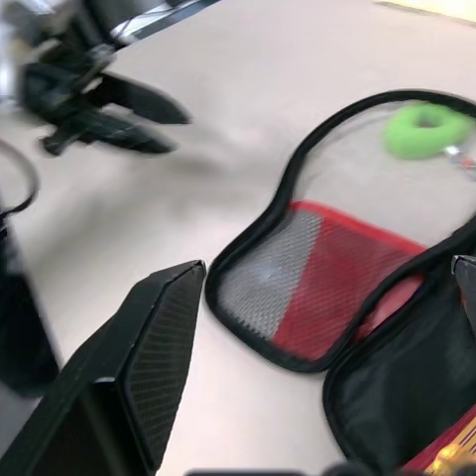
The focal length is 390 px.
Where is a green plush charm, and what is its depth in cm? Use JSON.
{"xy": [423, 128], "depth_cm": 33.6}
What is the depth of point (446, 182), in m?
0.31
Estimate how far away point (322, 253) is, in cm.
28.9
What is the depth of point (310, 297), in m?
0.27
